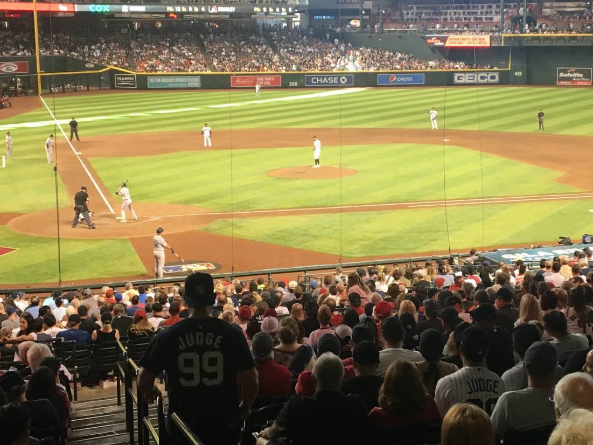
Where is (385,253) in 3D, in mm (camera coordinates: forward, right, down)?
(23649, 2422, 834)

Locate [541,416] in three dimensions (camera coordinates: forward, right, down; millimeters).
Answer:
(5740, 1623, 1281)

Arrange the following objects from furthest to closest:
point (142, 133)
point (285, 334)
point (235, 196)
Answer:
point (142, 133)
point (235, 196)
point (285, 334)

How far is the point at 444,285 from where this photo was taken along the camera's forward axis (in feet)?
53.4

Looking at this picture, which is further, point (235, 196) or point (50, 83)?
point (50, 83)

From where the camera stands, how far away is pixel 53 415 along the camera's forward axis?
688 centimetres

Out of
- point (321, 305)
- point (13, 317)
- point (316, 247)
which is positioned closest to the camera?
point (321, 305)

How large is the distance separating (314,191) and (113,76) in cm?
3329

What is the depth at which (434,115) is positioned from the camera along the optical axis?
42851 millimetres

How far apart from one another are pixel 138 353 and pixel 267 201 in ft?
58.6

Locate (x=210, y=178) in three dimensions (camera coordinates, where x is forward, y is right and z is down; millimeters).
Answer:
(32823, -3107, -1632)

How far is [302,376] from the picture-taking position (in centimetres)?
669

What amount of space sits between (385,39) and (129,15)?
21.4 meters

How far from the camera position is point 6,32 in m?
64.5

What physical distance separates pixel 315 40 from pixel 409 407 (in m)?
72.1

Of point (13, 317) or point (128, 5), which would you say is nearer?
point (13, 317)

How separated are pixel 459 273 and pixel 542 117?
28381 millimetres

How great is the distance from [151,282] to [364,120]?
86.0ft

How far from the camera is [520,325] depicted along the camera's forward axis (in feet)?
26.3

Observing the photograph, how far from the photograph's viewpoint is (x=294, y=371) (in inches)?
347

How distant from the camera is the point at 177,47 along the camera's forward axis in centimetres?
6978

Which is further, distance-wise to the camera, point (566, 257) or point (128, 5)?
point (128, 5)

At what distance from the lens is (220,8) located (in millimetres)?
77374
